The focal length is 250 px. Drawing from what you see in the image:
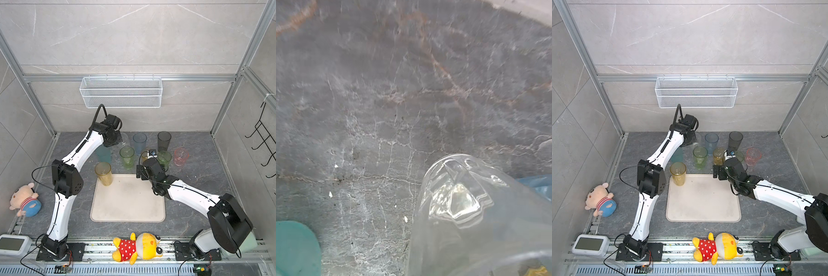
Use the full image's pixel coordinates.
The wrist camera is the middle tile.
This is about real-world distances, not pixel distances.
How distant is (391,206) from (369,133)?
67 millimetres

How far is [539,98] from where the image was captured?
0.279 meters

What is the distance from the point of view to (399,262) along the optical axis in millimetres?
229

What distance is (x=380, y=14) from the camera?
250 mm

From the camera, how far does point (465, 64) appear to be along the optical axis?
26.4 centimetres

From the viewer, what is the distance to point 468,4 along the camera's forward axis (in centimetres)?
27.2

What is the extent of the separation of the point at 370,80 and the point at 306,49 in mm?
62

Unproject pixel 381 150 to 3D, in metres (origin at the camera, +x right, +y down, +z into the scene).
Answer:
(-0.031, 0.011, 0.237)

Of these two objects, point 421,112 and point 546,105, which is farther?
point 546,105

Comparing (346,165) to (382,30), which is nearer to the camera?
(346,165)

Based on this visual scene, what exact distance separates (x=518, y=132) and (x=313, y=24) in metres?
0.223

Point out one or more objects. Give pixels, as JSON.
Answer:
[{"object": "clear glass", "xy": [478, 237]}]

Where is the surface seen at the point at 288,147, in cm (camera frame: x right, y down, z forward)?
(-11.1, 0.8, 22.0)

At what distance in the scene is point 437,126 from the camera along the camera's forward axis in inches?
9.87

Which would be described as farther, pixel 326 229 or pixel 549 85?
pixel 549 85

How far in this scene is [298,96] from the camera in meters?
0.226

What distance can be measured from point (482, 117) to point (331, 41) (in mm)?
160

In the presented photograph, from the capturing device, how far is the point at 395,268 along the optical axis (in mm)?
228
